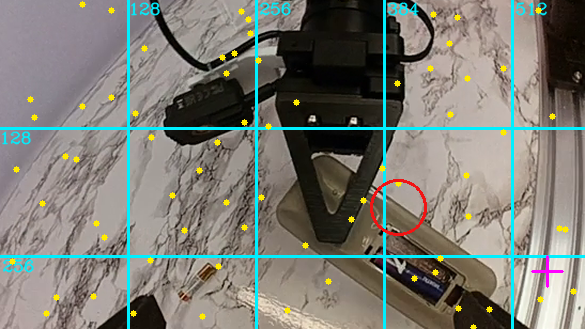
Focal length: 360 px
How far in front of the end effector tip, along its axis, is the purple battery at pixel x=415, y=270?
2.7 inches
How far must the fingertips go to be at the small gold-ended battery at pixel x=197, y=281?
9.9 inches
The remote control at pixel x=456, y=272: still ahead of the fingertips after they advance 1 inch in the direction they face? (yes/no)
yes
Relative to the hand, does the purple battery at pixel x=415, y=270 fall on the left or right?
right
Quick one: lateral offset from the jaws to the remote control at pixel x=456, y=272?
3.1 inches to the right
